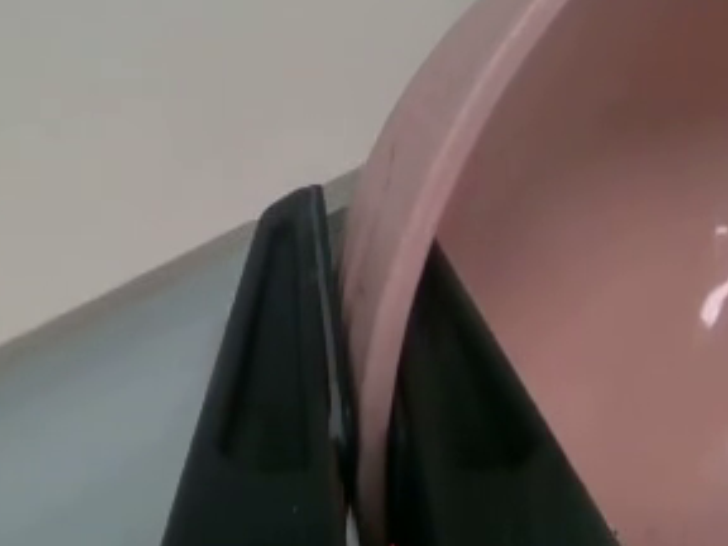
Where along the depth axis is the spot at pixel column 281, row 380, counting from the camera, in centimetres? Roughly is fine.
8 centimetres.

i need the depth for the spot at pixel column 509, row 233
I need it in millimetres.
138 millimetres.

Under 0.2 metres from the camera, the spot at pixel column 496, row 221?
Yes.

